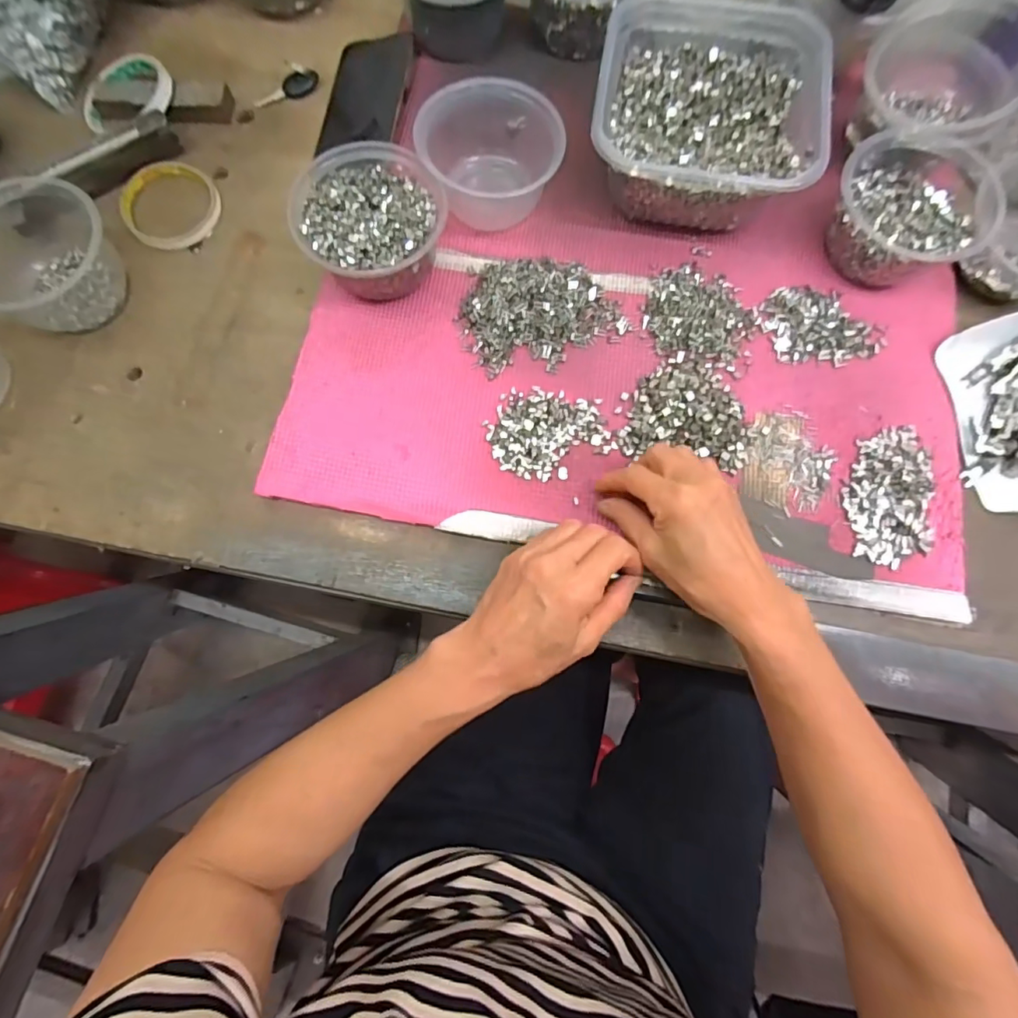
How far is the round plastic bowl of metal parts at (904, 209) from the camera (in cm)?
42.0
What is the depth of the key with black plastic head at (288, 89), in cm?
49.8
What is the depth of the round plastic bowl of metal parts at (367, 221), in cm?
41.8
